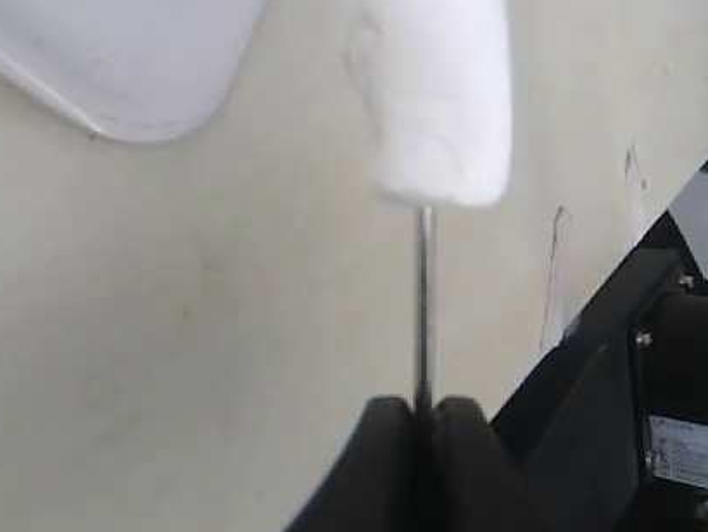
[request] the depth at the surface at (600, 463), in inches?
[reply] 16.2 in.
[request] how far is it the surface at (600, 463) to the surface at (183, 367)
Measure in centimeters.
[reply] 26.6 cm.
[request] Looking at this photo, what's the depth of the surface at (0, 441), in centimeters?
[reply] 17.6 cm.
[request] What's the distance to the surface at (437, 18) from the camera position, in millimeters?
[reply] 97 mm.
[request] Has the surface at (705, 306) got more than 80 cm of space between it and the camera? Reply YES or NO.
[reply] NO.
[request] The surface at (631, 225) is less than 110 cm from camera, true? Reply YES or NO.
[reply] YES.
